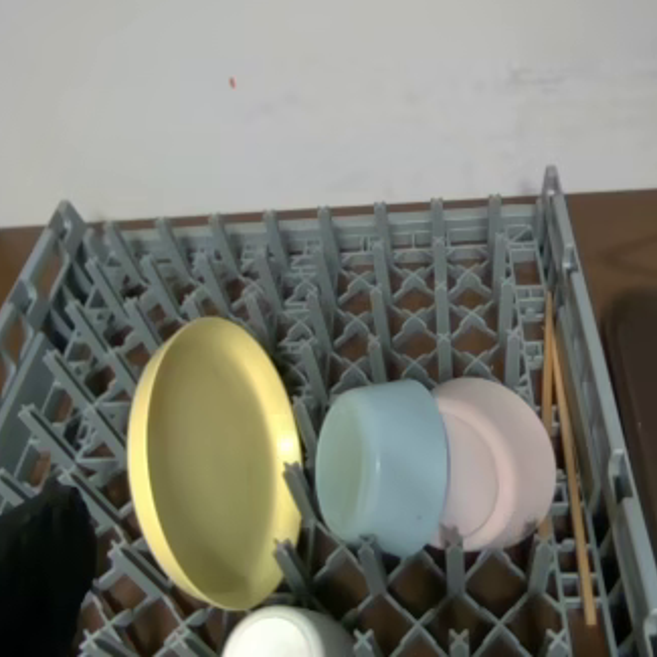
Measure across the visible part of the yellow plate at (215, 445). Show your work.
Actual span ~ 17.5 cm
Edge pixels: (214, 318), (214, 603)
Span in the image = 603 - 318 = 285 px
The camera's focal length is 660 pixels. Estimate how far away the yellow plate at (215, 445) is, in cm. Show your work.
Distance = focal length * actual span / span in the image = 660 * 17.5 / 285 = 40.5 cm
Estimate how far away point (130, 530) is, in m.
0.508
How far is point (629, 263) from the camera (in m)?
0.651
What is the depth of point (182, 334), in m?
0.408
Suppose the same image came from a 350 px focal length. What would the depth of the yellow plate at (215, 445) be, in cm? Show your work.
Distance = focal length * actual span / span in the image = 350 * 17.5 / 285 = 21.5 cm
